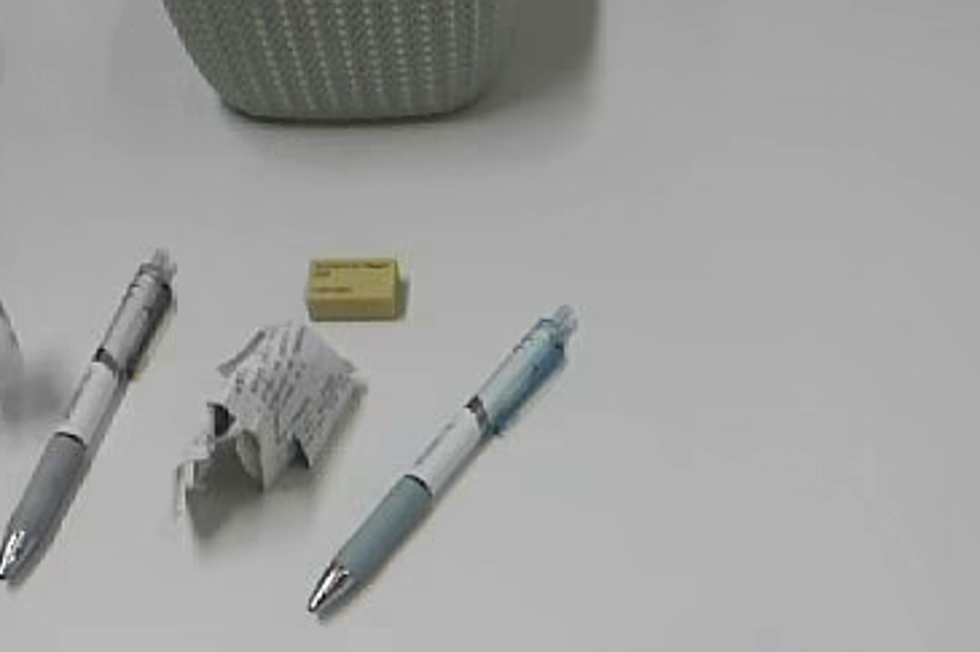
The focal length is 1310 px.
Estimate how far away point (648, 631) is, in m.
0.386
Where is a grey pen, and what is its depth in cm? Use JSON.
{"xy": [71, 449], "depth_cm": 42.9}
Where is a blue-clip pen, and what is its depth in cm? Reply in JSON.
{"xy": [530, 366], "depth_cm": 44.3}
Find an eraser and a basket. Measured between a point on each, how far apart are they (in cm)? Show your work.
Eraser: pixel (345, 288), depth ≈ 46.7 cm
Basket: pixel (355, 6), depth ≈ 48.2 cm
Offset across the image ≈ 10.5 cm
Depth offset = 48.2 − 46.7 = 1.5 cm
Total distance = √(offset across the image² + depth offset²) = √(10.5² + 1.5²) = 10.6 cm
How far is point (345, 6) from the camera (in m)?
0.482
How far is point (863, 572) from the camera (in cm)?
39.5
